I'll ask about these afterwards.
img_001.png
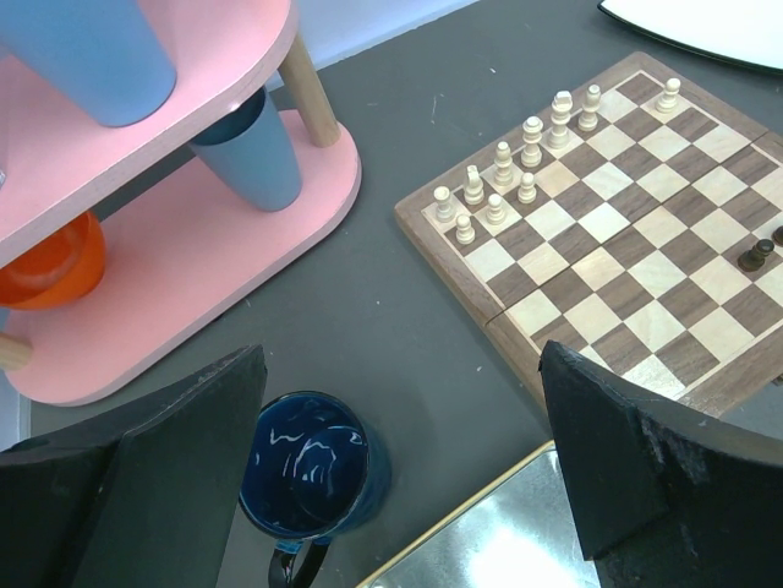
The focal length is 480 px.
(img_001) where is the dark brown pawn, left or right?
right

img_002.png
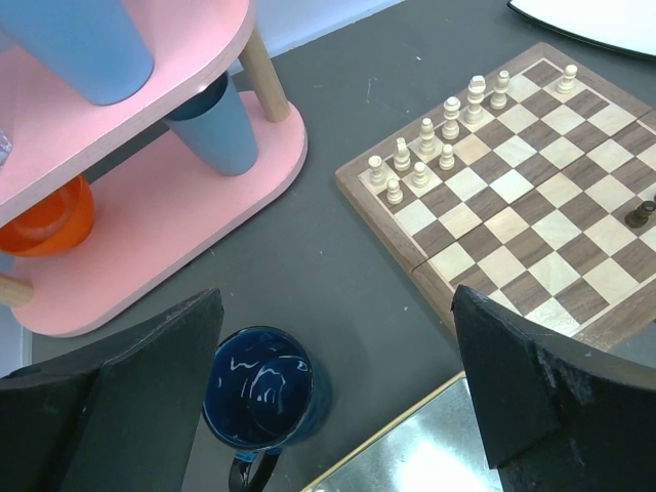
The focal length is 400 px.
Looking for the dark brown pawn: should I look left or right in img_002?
right

